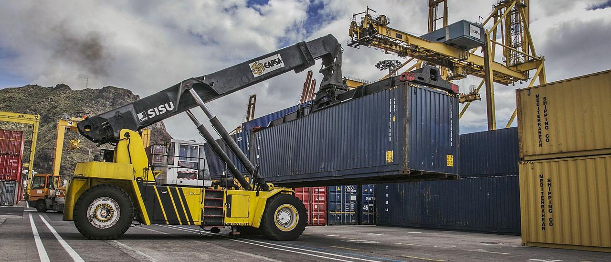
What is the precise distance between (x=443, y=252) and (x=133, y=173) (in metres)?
7.85

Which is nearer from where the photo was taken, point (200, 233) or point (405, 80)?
point (405, 80)

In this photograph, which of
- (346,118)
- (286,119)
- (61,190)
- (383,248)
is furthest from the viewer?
(61,190)

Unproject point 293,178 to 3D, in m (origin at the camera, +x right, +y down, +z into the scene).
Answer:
(-0.42, 1.61, 14.83)

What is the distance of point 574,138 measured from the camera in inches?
465

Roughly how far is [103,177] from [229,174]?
6.16 m

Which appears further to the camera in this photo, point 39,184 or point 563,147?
point 39,184

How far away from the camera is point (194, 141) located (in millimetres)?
12141

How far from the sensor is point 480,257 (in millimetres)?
9391

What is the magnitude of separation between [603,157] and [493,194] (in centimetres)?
788

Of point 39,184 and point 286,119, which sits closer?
point 286,119

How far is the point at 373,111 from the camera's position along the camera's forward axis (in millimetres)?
12031

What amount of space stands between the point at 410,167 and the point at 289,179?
215 inches

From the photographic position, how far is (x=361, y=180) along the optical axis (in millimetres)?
13227

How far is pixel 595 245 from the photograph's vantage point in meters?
11.0

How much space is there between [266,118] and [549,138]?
21.6 m

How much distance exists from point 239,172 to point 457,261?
6.51m

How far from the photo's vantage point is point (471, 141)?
20.1m

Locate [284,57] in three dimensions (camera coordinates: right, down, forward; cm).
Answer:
(-64, -223, 1309)

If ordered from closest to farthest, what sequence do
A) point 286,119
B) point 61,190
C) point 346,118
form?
point 346,118 < point 286,119 < point 61,190

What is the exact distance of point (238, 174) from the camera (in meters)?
12.4

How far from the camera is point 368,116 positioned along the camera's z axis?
1216cm

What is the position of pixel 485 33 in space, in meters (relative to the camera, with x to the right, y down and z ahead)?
(10.57, -5.72, 25.38)
